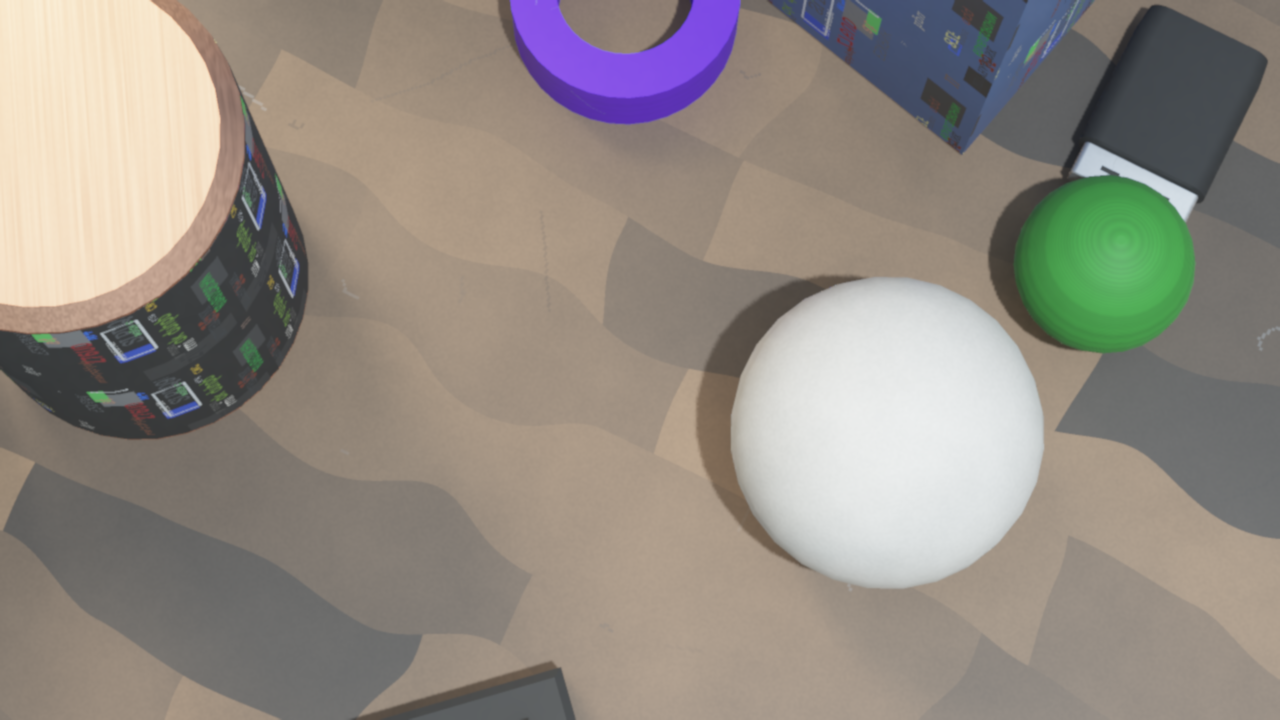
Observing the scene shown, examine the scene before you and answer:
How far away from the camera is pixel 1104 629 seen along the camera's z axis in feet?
1.87

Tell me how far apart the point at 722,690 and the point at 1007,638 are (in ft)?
0.21

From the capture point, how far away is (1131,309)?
551 millimetres

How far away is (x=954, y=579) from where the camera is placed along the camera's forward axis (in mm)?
571

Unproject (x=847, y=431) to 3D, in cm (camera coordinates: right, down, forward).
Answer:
(4.2, 1.4, 51.3)

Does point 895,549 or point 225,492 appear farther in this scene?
point 225,492

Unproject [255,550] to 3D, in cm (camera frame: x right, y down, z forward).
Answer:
(-8.6, 4.3, 57.2)

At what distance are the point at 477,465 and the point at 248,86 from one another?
106mm

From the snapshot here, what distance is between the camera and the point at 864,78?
1.962 feet

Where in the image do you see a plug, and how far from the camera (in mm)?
[1171,107], 585 mm

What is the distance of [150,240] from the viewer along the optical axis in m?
0.47

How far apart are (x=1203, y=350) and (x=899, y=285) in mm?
92

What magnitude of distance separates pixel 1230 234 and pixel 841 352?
12.3 cm

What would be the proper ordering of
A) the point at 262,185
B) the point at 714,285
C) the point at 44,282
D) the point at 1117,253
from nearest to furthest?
the point at 44,282 < the point at 262,185 < the point at 1117,253 < the point at 714,285

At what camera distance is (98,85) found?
0.48 m

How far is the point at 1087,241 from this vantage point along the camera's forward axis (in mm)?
549

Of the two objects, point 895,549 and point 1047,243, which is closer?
point 895,549

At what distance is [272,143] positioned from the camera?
593mm
